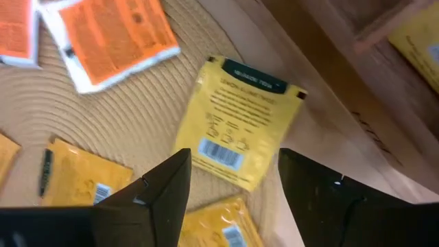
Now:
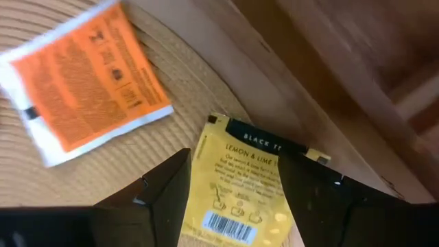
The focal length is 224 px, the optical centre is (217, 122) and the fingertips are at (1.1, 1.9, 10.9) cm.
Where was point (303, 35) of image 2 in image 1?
out of view
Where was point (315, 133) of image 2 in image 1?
[295, 72]
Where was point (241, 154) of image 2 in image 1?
[233, 87]
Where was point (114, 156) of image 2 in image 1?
[130, 91]
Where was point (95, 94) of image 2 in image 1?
[120, 36]
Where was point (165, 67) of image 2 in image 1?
[176, 17]
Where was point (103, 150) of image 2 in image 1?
[122, 85]
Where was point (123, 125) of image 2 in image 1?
[139, 63]
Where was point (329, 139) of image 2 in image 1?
[307, 77]
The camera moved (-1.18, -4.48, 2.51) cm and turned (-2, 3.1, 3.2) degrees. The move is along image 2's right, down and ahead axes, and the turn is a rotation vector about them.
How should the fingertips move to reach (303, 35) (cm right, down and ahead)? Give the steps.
Match in image 1: out of view, so can't triangulate
Depth by eye ≈ 10.8 cm
Right of the camera = (x − centre x) × depth ÷ focal length = (303 − 217) × 10.8 ÷ 224 = 4.1 cm
Down from the camera = (y − centre y) × depth ÷ focal length = (35 − 122) × 10.8 ÷ 224 = -4.2 cm
From the fingertips = (right, down, depth) − fingertips = (4.1, -4.2, 10.8) − (1.1, 1.9, 10.9) = (3.0, -6.1, -0.1) cm
Is that point where the fingertips would close? no
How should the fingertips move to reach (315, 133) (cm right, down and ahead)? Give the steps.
Match in image 1: (295, 72)
Lens distortion: small
Without the rotation = (295, 72) rotated by (2, -3.1, -3.2) degrees = (279, 61)
Shift in y = 61 − 133 = -72 px
Pixels from centre = 61 − 122 = -61 px
Depth = (focal length × move down − pixels from centre × move ahead) ÷ shift = (224 × (-4.48) − (-61) × 2.51) ÷ (-72) = (-1003.52 − (-153.11)) ÷ (-72) = -850.41 ÷ (-72) = 11.8 cm
Right of the camera = (x − centre x) × depth ÷ focal length = (315 − 217) × 11.8 ÷ 224 = 5.2 cm
Down from the camera = (y − centre y) × depth ÷ focal length = (133 − 122) × 11.8 ÷ 224 = 0.6 cm
From the fingertips = (right, down, depth) − fingertips = (5.2, 0.6, 11.8) − (1.1, 1.9, 10.9) = (4.1, -1.3, 0.9) cm
Is that point where the fingertips would close? maybe
